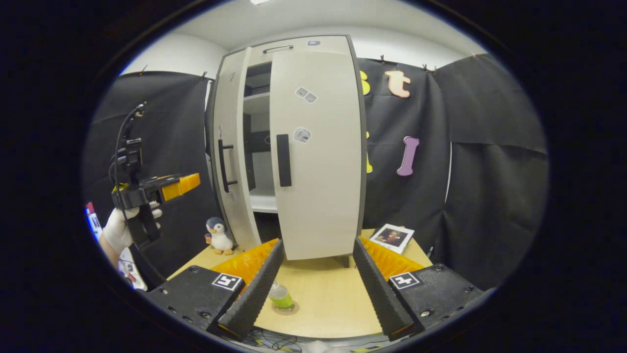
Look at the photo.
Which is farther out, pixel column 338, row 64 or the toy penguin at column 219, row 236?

The toy penguin at column 219, row 236

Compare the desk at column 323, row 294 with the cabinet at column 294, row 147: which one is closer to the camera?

The cabinet

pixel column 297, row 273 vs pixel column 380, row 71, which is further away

Pixel column 380, row 71

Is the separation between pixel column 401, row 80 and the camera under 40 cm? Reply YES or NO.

NO

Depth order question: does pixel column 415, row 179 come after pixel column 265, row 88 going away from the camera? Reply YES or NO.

YES

